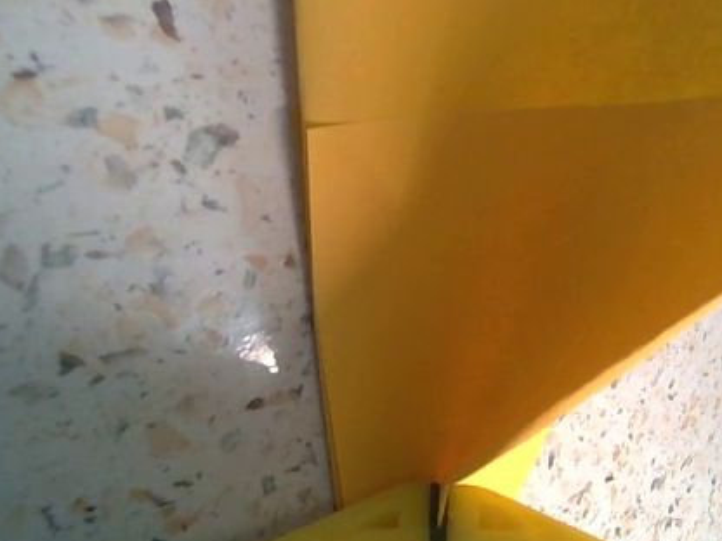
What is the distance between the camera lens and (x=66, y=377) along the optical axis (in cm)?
6.4

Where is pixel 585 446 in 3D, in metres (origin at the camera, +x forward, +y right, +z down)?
(0.121, 0.041, 0.033)

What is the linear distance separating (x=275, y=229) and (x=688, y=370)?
11.0 cm

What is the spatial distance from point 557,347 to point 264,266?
1.95 inches

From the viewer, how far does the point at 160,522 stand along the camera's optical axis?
72 millimetres

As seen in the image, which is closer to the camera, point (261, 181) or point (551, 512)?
point (261, 181)

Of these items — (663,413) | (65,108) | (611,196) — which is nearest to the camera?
(65,108)

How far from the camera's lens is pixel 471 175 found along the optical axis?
3.61 inches

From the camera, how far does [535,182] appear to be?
9.7 cm

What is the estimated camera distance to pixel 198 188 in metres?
0.069

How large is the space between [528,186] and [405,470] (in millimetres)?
44

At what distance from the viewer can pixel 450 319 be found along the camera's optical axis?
9.3cm

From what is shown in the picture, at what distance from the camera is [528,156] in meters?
0.096

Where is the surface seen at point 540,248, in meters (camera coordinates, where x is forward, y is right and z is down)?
(0.099, 0.027, -0.003)

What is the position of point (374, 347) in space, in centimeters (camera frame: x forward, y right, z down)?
(8.6, 0.2, 1.0)

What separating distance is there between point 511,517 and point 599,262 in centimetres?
4.3

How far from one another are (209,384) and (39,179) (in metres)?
0.026

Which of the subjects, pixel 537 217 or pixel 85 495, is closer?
pixel 85 495

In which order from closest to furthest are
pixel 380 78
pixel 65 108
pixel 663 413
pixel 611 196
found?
pixel 65 108
pixel 380 78
pixel 611 196
pixel 663 413

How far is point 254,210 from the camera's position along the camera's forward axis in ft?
0.240

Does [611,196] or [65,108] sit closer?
[65,108]

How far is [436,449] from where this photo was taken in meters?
0.095
